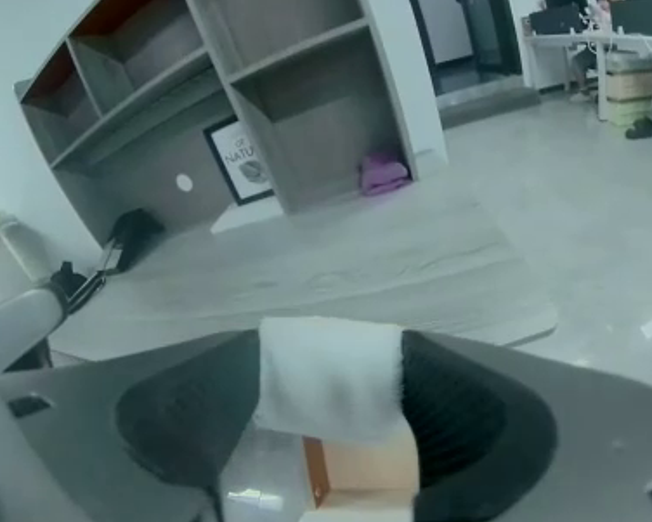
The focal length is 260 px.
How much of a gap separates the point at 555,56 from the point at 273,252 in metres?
3.899

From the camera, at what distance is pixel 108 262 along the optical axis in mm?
610

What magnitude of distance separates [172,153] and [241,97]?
1.026 ft

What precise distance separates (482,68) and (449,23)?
0.779 meters

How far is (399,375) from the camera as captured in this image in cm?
10.2

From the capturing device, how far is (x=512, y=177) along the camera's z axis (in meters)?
1.464

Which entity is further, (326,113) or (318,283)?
(326,113)

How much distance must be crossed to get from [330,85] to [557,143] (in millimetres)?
2183

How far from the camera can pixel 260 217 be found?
0.549m

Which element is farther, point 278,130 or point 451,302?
point 278,130

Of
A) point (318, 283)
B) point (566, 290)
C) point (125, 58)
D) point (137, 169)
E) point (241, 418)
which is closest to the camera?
point (241, 418)

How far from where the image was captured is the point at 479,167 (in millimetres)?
1699

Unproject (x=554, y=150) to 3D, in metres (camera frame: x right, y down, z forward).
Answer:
(1.748, -0.742, 1.458)

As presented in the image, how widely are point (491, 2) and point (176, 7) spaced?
347.0 centimetres

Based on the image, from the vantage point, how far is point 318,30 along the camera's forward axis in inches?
14.50

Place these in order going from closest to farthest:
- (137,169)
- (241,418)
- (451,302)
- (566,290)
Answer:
1. (241,418)
2. (451,302)
3. (137,169)
4. (566,290)

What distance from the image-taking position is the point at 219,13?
323 millimetres

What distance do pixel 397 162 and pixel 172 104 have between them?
0.528 m

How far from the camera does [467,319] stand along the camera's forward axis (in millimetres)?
223

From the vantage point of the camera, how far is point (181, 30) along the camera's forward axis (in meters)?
0.373

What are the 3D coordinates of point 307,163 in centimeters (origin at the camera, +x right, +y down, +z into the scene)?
(-4.3, -21.9, 56.1)

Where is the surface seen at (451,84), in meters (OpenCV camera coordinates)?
(1.604, -2.135, 2.543)

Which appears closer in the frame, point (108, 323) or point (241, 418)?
point (241, 418)
